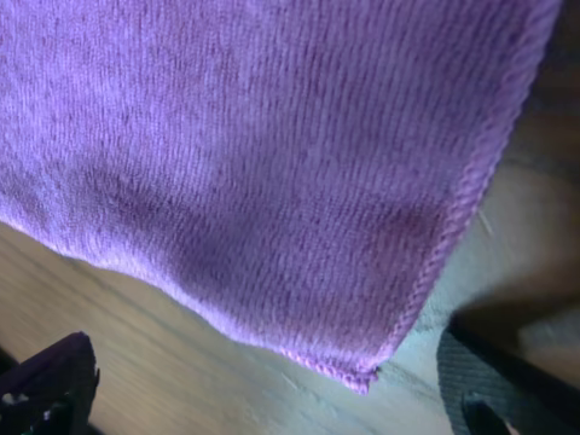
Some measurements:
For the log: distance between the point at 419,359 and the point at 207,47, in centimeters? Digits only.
9.5
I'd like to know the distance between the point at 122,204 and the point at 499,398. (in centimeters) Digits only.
10.7
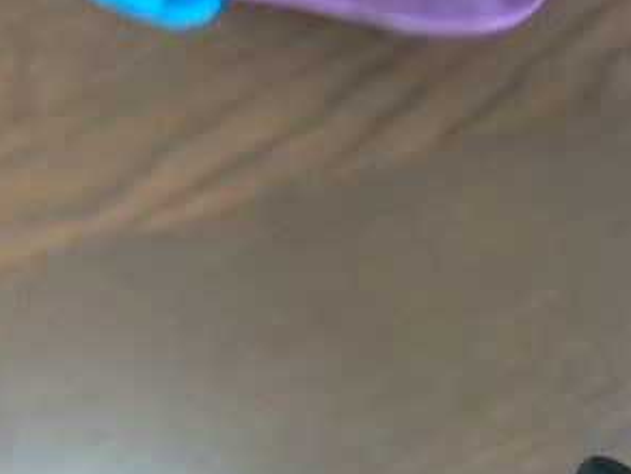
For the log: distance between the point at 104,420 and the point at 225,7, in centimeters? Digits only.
19.8
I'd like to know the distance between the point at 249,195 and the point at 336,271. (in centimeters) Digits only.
5.2
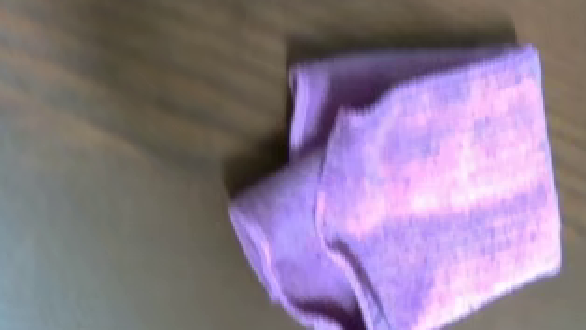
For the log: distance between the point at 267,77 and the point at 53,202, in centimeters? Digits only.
10.2
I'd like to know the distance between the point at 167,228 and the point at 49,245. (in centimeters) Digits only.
4.5
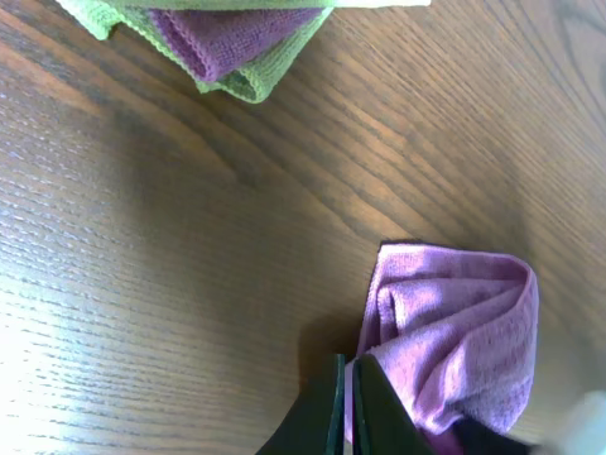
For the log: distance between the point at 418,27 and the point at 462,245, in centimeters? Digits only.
15.3
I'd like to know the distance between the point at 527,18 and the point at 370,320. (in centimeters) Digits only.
26.8
